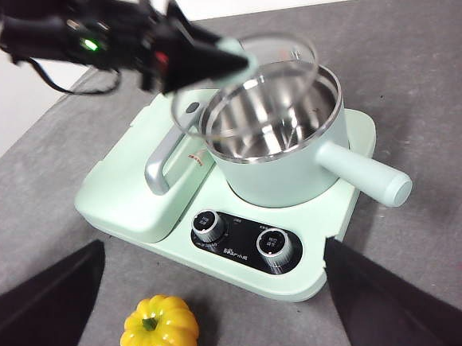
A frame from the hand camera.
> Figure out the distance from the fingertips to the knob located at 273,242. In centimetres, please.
Roughly 24.3 cm
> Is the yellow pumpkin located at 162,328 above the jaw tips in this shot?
No
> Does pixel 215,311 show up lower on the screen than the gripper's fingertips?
Yes
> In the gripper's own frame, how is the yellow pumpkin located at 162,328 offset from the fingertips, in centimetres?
Left by 5.3 cm, down by 21.6 cm, forward by 17.7 cm
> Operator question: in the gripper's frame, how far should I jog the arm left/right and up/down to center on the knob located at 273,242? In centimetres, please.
Right by 5.9 cm, down by 12.8 cm
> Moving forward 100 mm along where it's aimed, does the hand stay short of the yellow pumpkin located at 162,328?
Yes
